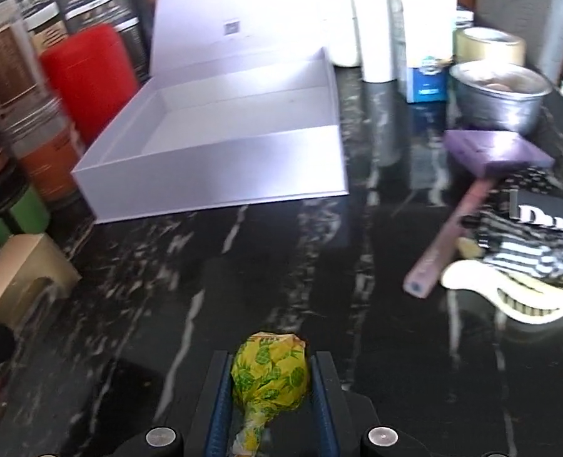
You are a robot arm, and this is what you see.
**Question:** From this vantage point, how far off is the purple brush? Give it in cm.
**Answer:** It's roughly 26.2 cm from the lens.

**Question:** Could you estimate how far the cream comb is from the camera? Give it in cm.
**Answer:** I'd say 17.5 cm.

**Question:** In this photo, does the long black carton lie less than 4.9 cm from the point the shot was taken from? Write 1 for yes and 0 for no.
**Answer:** This image doesn't seem to have a long black carton in it.

